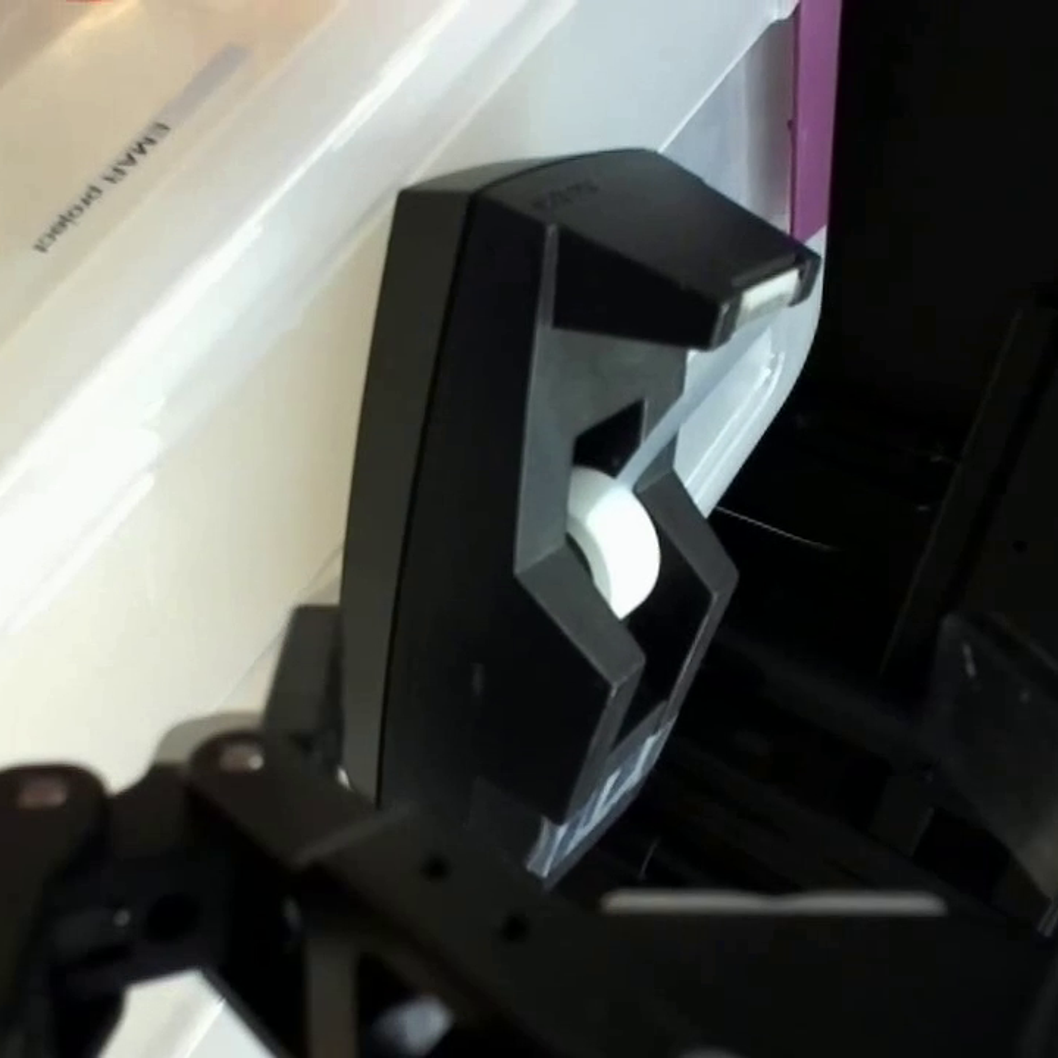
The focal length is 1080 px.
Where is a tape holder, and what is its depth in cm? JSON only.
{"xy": [444, 544], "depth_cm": 21.5}
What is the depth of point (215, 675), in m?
0.234
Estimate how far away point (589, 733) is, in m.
0.216
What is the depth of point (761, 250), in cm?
19.2
